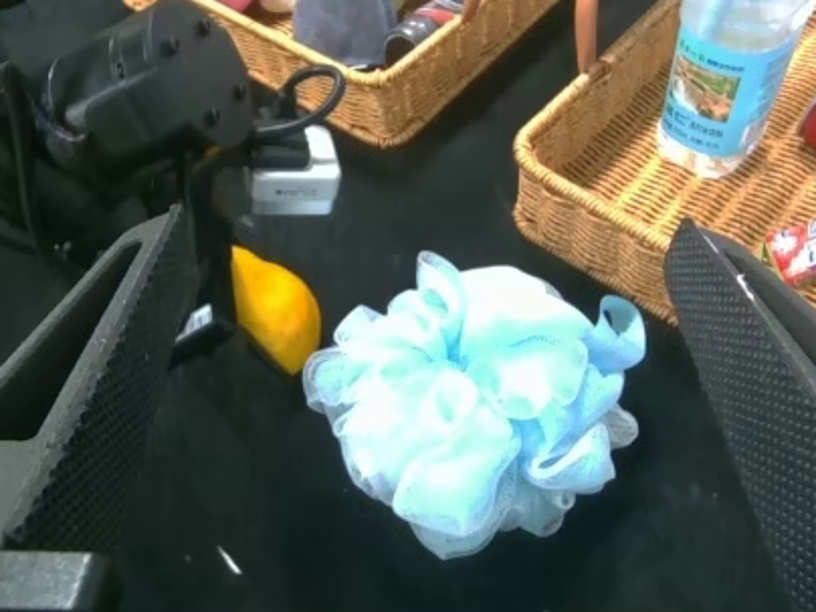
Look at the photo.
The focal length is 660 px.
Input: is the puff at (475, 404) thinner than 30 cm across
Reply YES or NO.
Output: YES
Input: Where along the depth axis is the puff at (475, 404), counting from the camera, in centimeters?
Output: 28.0 cm
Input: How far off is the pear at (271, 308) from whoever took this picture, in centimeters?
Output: 37.0 cm
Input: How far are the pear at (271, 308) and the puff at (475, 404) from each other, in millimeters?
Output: 140 mm
